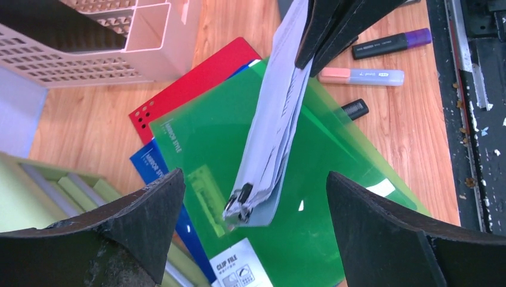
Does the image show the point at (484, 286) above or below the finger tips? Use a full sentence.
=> The point at (484, 286) appears below the finger tips in the image.
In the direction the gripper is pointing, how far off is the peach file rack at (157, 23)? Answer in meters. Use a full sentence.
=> The fingertips would draw even with the peach file rack at (157, 23) after a forward move of 0.353 meters.
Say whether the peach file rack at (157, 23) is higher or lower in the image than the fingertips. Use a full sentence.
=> The peach file rack at (157, 23) is higher in the image.
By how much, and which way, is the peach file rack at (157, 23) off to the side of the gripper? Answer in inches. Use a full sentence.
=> Compared with the fingertips, the peach file rack at (157, 23) sits off to the side by 6.7 inches to the left.
